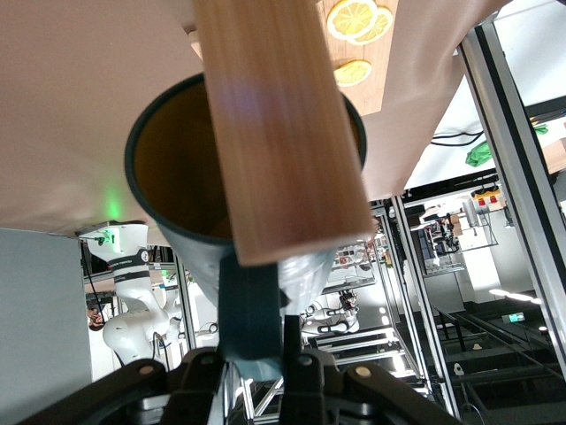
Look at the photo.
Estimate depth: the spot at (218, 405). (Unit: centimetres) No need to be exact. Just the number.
10
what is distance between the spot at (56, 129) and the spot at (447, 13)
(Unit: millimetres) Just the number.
574
